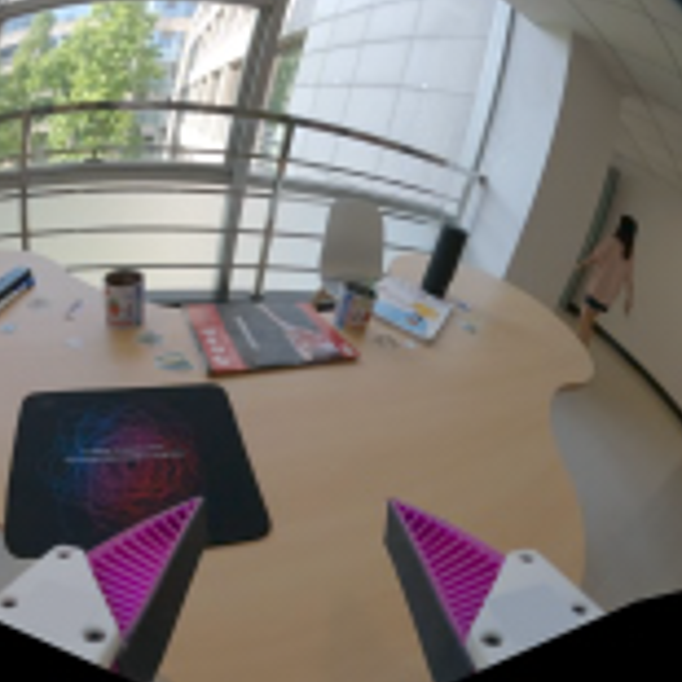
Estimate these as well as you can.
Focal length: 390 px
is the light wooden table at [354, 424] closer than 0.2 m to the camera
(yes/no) No.
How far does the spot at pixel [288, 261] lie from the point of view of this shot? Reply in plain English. The spot at pixel [288, 261] sits about 2.19 m away.
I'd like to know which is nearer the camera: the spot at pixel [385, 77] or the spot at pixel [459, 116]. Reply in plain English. The spot at pixel [385, 77] is closest.
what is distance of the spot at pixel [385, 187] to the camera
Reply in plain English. 2.21 m or so.
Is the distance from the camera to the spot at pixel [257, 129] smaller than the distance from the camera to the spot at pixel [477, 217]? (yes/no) Yes.
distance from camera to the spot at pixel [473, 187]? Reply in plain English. 2.42 m.
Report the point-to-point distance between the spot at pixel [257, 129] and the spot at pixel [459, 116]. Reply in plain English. About 1.53 m, straight-line.
